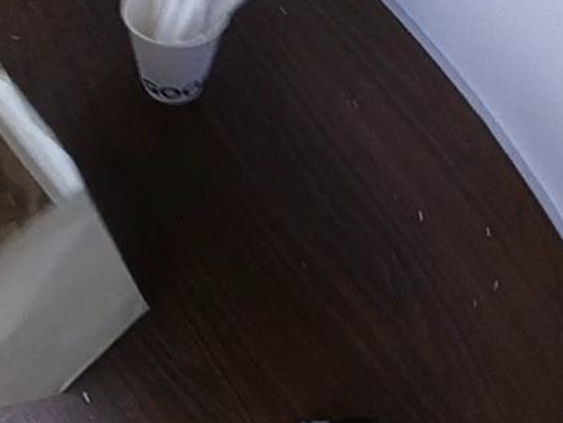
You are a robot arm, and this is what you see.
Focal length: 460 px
* **sensor-to-point (297, 167) distance (cm):** 44.6
* **direct distance point (265, 325)–point (273, 258) (cm):** 6.0
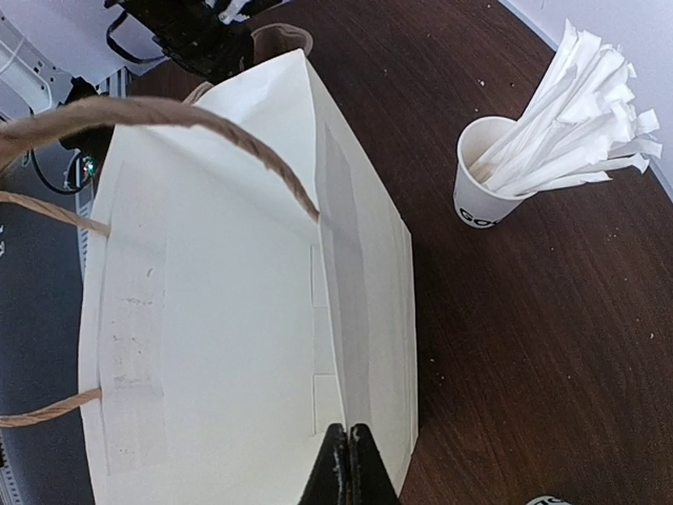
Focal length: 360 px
* **sensor-to-point (470, 77) distance (cm):** 45.4
* **direct distance point (59, 230)–point (286, 16) (cm):** 54.7
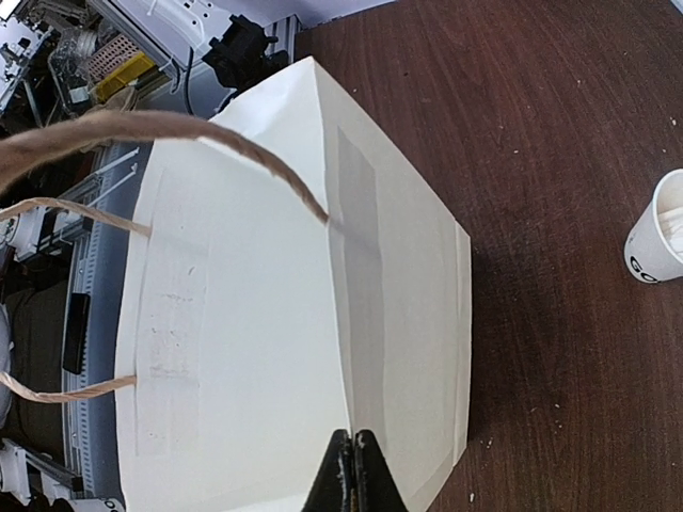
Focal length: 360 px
* **sensor-to-point (604, 202) distance (cm):** 32.7
* **direct distance point (604, 202)–point (123, 170) (cm):** 83.7
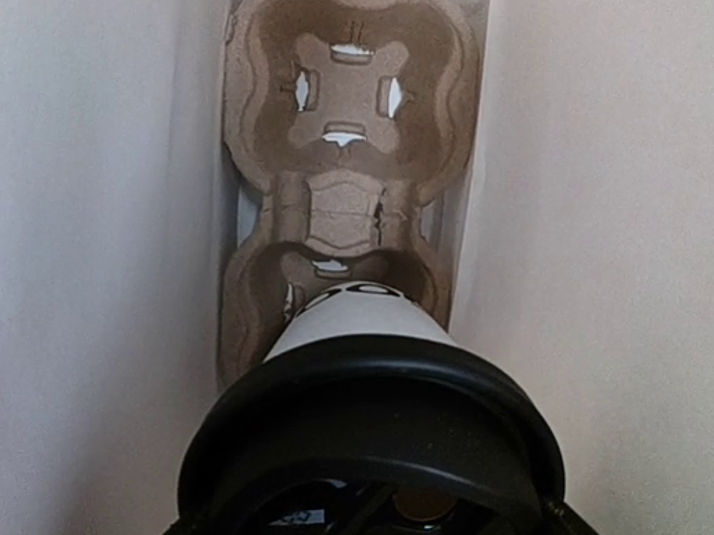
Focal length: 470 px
* **sensor-to-point (307, 440) distance (cm):** 7.5
* **direct distance point (388, 483)–point (399, 395) (cm):** 1.8
